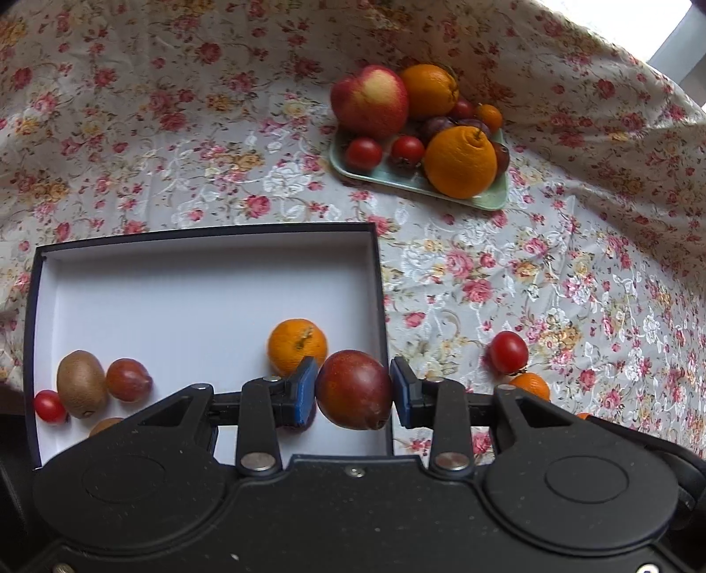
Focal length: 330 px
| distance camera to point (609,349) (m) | 0.271 |
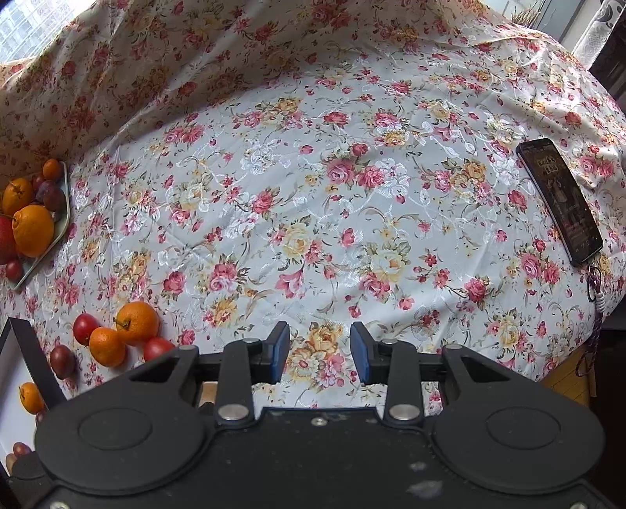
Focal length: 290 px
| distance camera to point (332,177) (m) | 0.273 |
